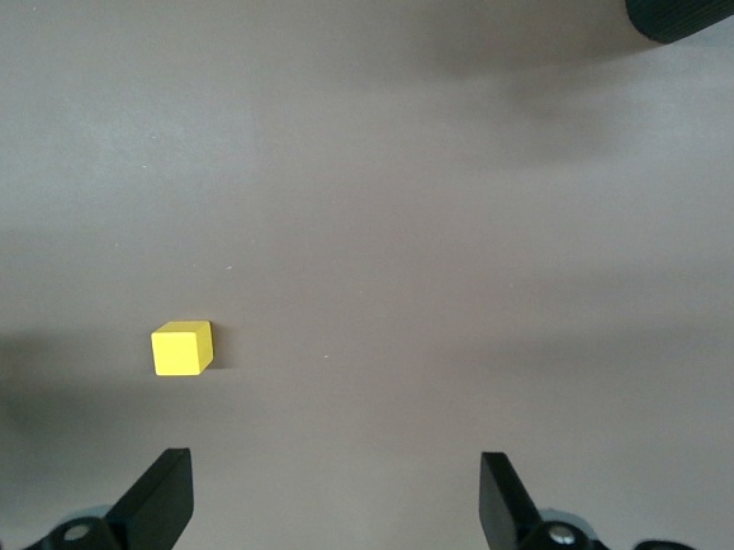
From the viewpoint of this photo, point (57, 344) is 584 millimetres away.
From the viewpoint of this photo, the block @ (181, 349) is 530 millimetres away.
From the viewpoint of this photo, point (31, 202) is 555 millimetres away.
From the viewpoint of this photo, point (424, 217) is 549 millimetres away.
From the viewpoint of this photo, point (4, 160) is 547 millimetres away.
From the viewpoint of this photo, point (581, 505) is 608 millimetres away.
